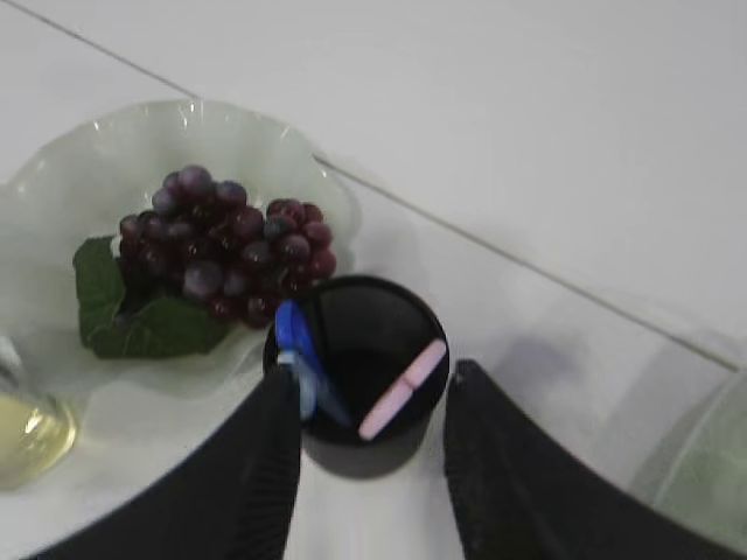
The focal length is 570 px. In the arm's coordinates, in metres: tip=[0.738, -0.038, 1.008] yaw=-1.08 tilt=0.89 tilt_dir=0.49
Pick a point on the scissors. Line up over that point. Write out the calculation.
Scissors: at (301, 336)
Going straight down, the gripper lands at: (362, 467)
Gap right in the picture ≈ -0.027 m
Gap up in the picture ≈ 0.049 m
Picture right, in the arm's axes = (cos(yaw), sin(yaw)) = (cos(-1.08), sin(-1.08)) = (0.471, -0.882)
Picture up, in the arm's axes = (-sin(yaw), cos(yaw)) = (0.882, 0.471)
Move = gap right × picture right + gap up × picture up = -0.027 × (0.471, -0.882) + 0.049 × (0.882, 0.471) = (0.031, 0.047) m
New position = tip + move = (0.738, -0.038) + (0.031, 0.047) = (0.769, 0.009) m
Distance to move = √(0.031² + 0.047²) = 0.056 m
Lined up before moving (within 0.02 m)? 0.056 ≥ 0.02, so no
